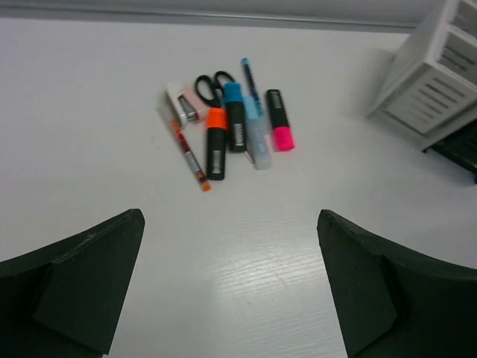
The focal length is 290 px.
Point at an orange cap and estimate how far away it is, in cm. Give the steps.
Location: (218, 115)
Edge pixels: (207, 118), (227, 118)
Span in the image = 227 - 207 = 20 px
Physical span: about 2.7 cm
Depth = focal length * physical span / span in the image = 290 * 2.7 / 20 = 39.1 cm
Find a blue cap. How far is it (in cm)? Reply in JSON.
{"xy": [232, 89], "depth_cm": 42.1}
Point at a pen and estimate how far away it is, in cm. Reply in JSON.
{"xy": [246, 63], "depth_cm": 46.9}
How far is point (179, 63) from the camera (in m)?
0.45
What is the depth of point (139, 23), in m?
0.47
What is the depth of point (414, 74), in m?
0.39
